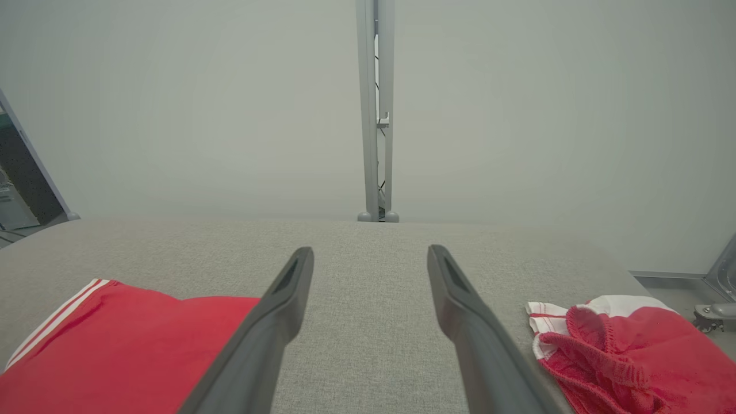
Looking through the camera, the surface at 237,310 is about 11 inches away.
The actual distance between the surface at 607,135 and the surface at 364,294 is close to 27 inches.
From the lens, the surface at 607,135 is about 25 inches away.
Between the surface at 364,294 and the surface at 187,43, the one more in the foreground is the surface at 364,294.
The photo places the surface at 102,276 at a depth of 15 inches.
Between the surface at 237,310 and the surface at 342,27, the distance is 24 inches.
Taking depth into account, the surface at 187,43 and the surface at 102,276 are 22 inches apart.
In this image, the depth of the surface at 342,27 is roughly 23 inches.
